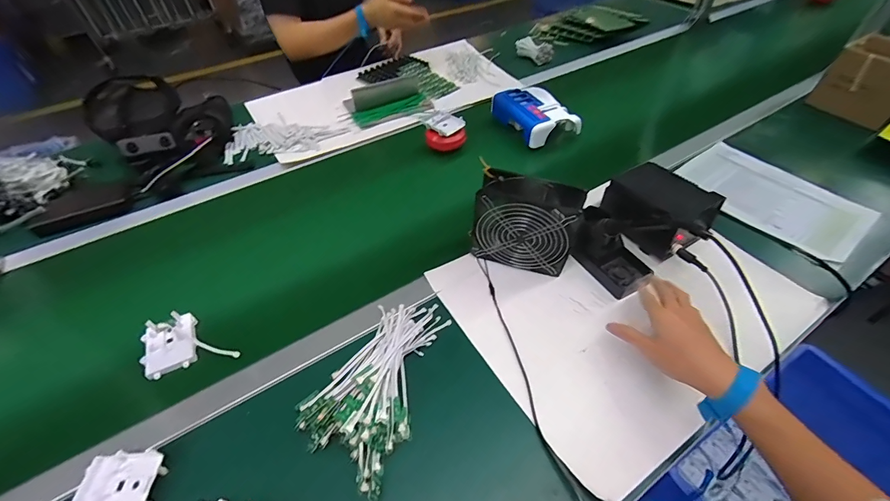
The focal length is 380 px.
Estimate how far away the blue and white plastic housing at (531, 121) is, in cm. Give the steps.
Edges: (492, 98), (580, 132)
Physical size ≈ 22.2 cm
Size in the image = √((580 − 492)² + (132 − 98)²) = 94 px
Distance = focal length × physical size ÷ size in the image = 380 × 22.2 ÷ 94 = 89.7 cm
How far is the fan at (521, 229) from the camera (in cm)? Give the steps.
Edges: (474, 210), (576, 234)
Physical size ≈ 16.3 cm
Size in the image = √((576 − 474)² + (234 − 210)²) = 105 px
Distance = focal length × physical size ÷ size in the image = 380 × 16.3 ÷ 105 = 59.0 cm
